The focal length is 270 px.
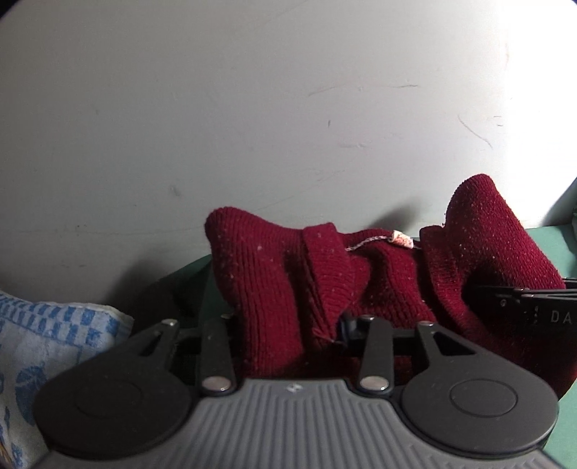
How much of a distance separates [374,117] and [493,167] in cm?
15.6

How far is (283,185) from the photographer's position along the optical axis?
0.740 feet

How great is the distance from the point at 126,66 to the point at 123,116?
4.1 centimetres

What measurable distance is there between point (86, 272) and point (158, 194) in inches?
6.95

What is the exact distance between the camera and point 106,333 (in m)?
0.22

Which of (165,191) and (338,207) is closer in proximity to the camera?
(165,191)

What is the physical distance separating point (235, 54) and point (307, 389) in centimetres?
18.8

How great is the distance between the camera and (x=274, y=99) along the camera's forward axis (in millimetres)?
173

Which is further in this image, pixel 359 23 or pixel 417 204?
pixel 417 204

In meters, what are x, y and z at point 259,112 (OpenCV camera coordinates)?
(-0.029, -0.093, 0.179)

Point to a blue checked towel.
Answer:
(43,336)

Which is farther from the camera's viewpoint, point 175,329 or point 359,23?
point 359,23

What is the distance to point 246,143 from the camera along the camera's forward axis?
19.5 centimetres

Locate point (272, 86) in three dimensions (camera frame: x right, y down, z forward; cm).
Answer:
(-1.9, -10.8, 16.6)

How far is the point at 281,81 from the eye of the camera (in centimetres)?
16.4

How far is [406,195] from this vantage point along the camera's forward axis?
245mm

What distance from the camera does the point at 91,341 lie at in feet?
0.67

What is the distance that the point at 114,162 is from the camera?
184 mm
